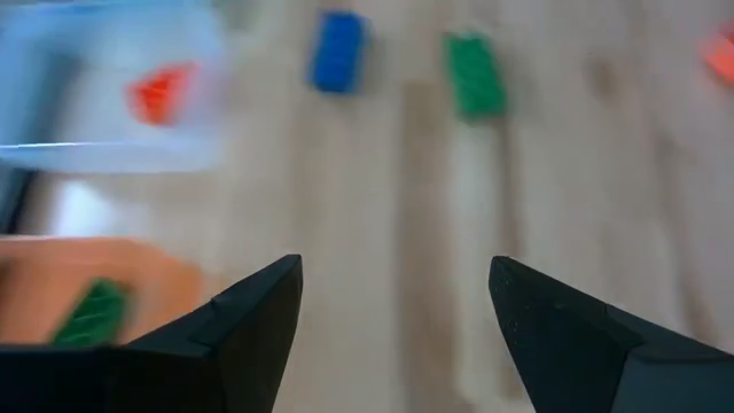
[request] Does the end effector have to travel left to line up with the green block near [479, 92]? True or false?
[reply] False
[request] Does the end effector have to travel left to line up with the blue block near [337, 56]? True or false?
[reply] True
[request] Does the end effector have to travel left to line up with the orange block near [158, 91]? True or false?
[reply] True
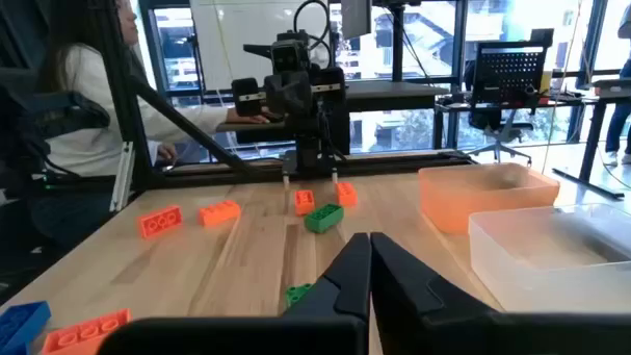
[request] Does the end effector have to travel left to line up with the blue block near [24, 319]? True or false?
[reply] True
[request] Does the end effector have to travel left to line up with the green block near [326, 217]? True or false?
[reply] True
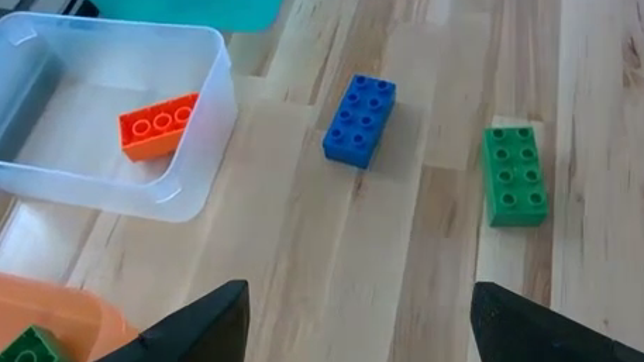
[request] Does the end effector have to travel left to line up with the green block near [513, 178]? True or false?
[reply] False
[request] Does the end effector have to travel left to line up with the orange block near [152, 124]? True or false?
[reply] True
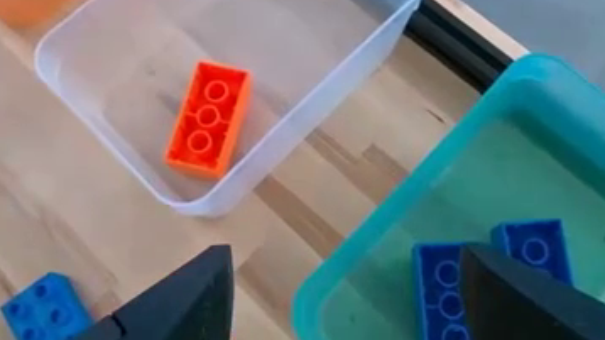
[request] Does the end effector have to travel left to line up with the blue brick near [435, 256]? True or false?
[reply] False
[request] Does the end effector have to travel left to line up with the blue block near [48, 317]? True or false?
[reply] True
